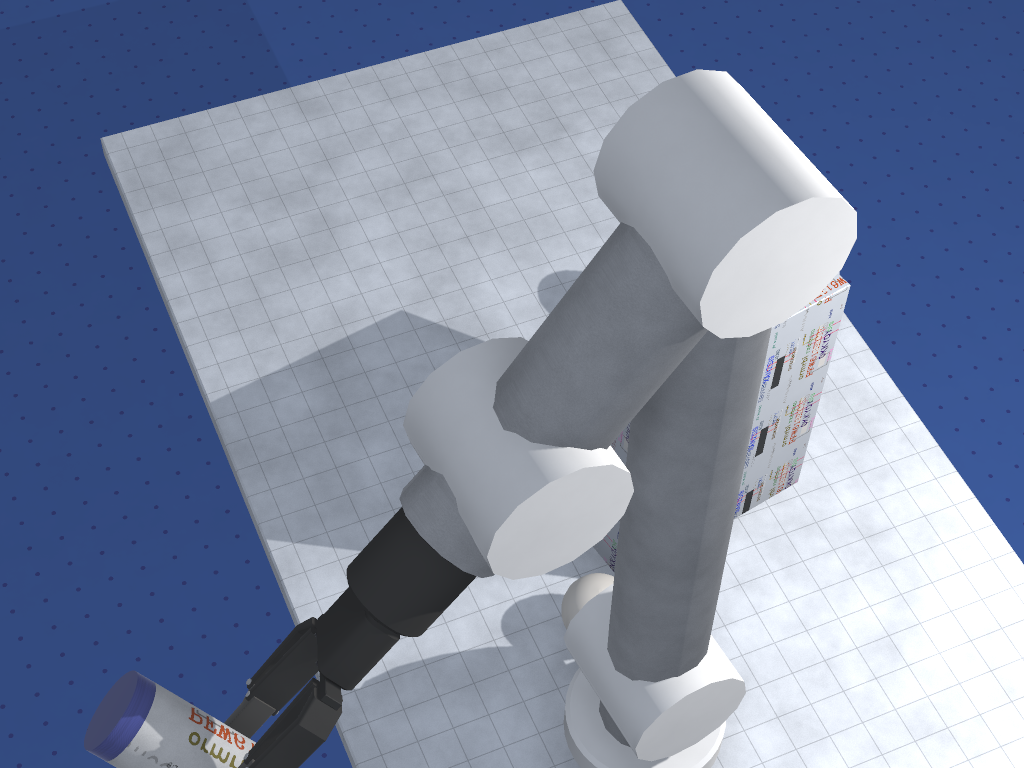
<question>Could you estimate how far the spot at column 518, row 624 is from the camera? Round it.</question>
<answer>Around 1.6m.</answer>
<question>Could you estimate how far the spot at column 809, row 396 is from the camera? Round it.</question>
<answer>Around 1.6m.</answer>
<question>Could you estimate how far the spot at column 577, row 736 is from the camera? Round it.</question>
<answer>Around 1.5m.</answer>
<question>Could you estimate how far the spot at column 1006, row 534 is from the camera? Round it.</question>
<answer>Around 2.5m.</answer>
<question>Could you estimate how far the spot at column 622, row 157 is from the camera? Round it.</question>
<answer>Around 1.0m.</answer>
